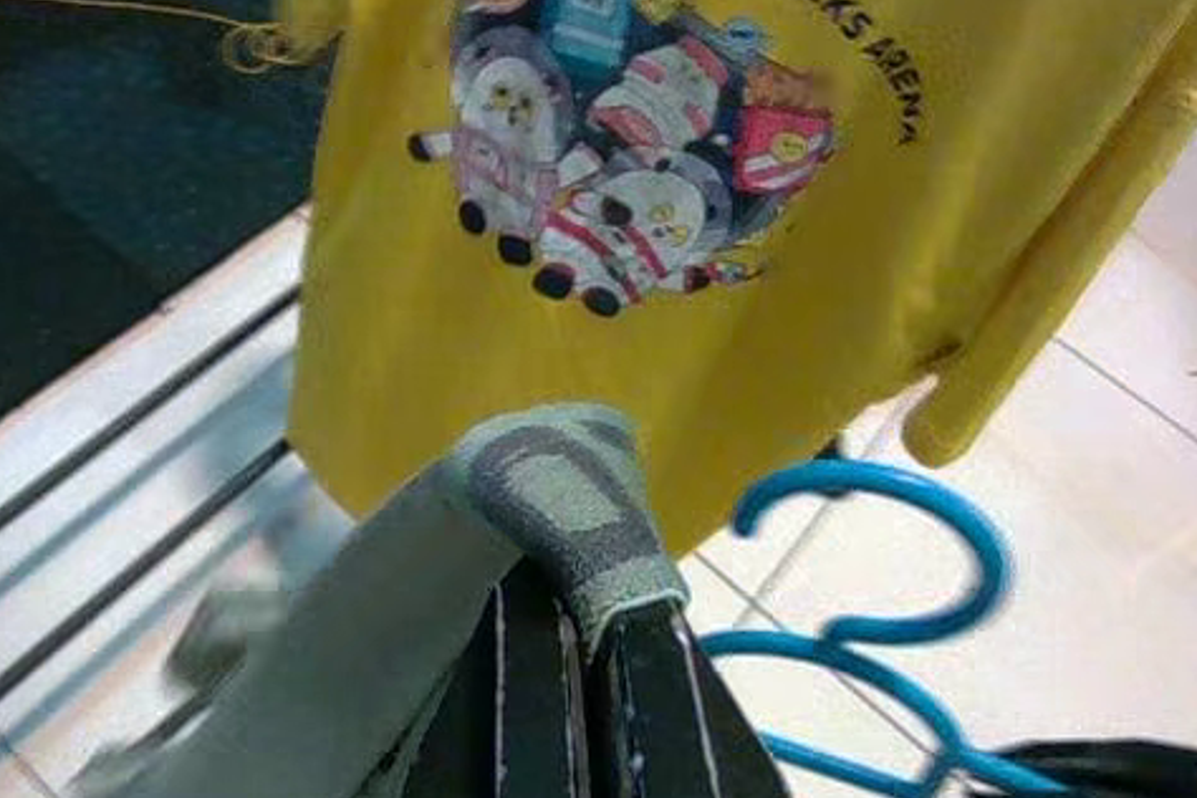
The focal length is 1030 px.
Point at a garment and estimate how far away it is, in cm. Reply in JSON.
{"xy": [756, 104], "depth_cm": 47.0}
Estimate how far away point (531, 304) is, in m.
0.59
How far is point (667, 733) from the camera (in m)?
0.08
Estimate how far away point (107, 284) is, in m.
1.03
